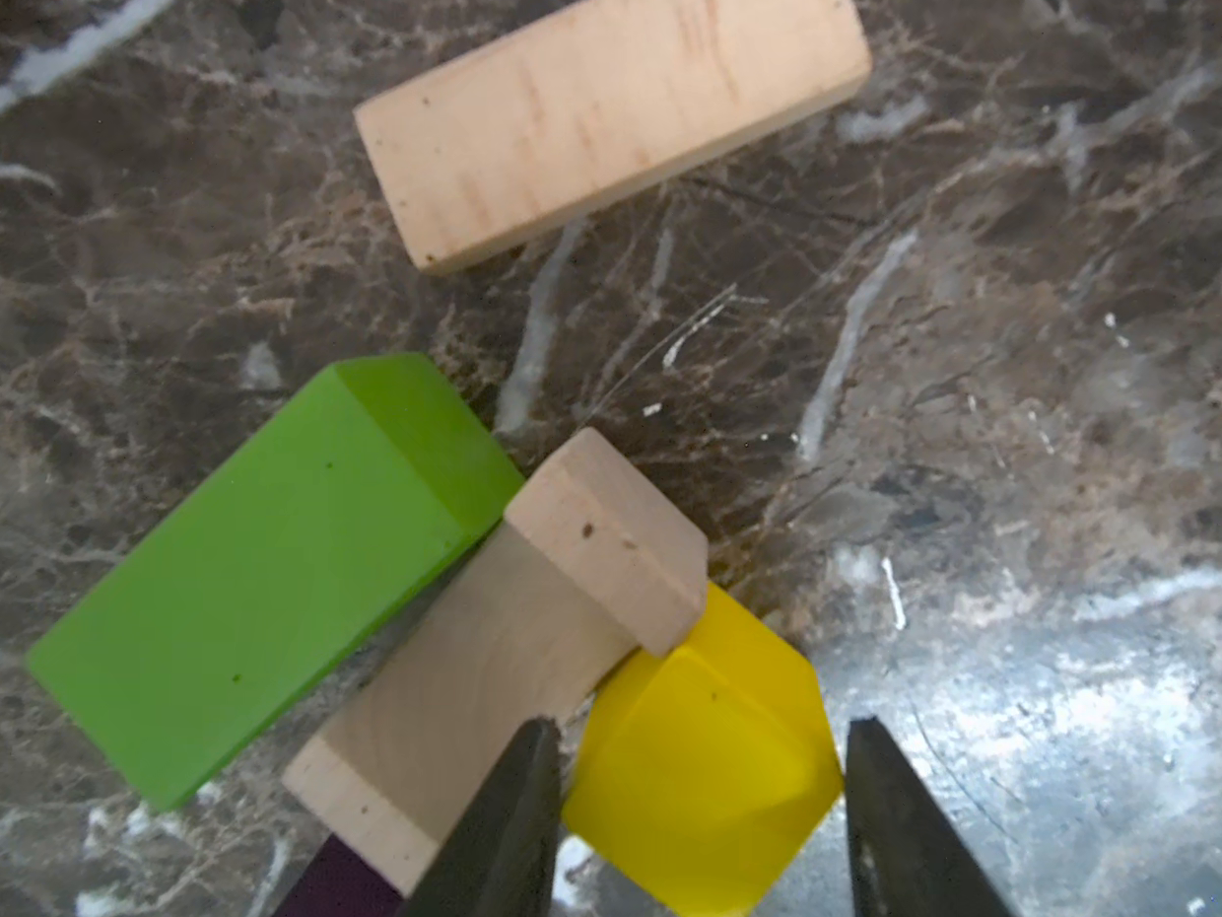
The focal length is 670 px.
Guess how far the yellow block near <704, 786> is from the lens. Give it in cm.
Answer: About 9.1 cm
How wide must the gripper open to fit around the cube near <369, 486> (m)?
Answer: About 0.029 m
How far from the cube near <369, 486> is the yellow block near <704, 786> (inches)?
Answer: About 2.3 in
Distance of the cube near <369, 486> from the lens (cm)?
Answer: About 8.9 cm
